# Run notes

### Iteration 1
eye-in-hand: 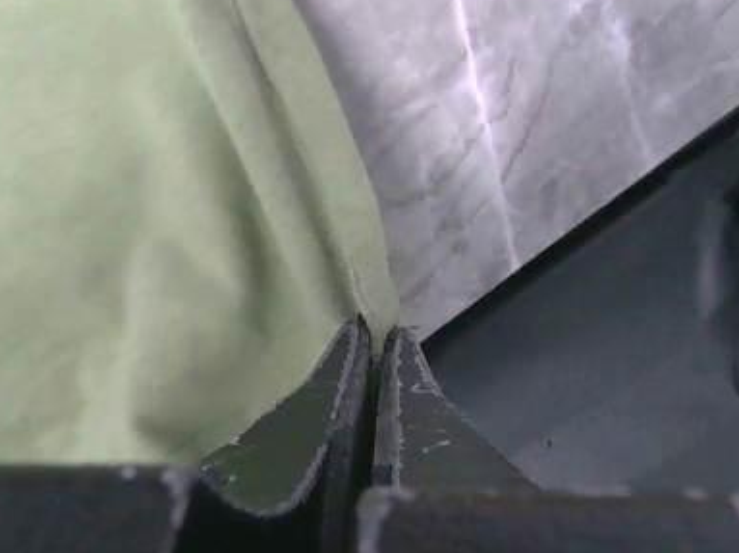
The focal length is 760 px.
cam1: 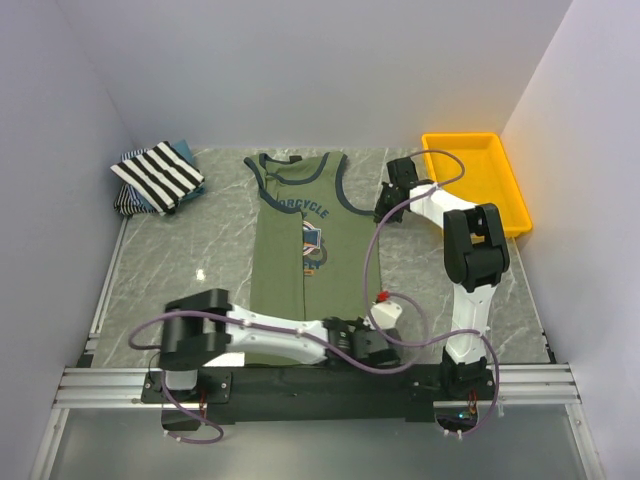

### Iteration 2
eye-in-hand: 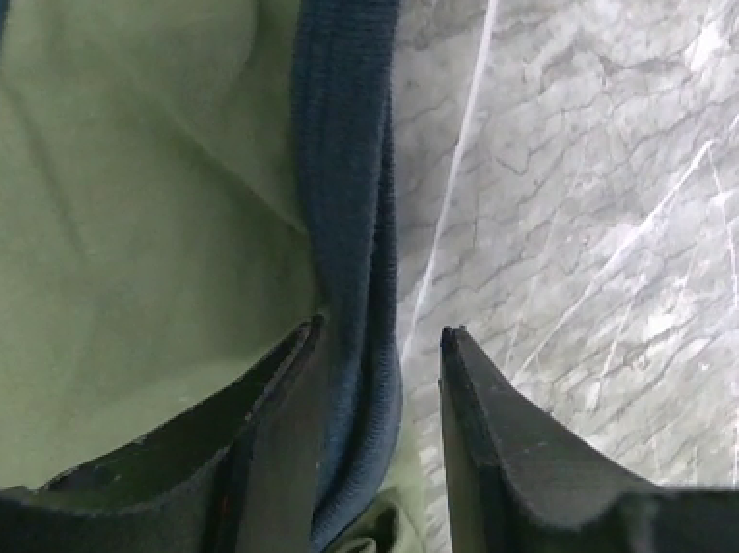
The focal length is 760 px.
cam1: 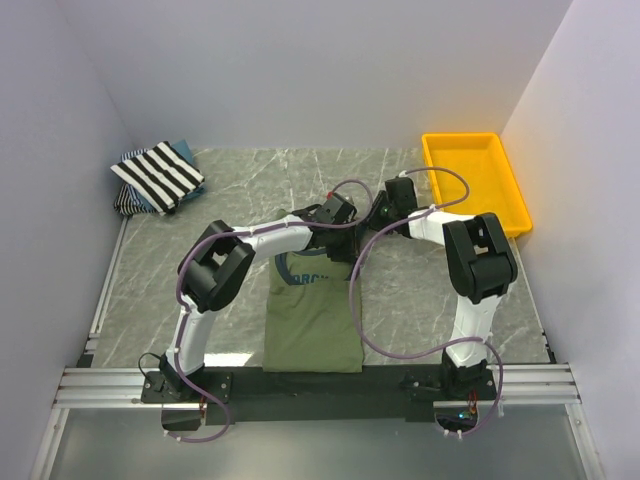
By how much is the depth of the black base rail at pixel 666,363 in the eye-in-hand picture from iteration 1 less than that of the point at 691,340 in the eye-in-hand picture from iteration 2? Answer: 2 inches.
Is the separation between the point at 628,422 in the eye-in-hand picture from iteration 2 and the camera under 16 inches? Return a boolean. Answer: True
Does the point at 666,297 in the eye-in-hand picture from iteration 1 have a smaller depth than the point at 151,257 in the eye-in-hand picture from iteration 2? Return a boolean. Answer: False
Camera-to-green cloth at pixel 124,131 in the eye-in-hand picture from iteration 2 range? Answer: 5 inches.
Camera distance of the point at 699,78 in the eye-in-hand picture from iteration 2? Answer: 8 inches.
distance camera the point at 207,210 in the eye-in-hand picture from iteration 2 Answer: 6 inches.
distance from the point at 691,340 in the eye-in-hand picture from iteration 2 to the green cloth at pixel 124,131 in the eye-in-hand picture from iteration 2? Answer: 8 inches.
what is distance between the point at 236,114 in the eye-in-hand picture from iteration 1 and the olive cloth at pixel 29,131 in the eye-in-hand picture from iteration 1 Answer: 2 inches.
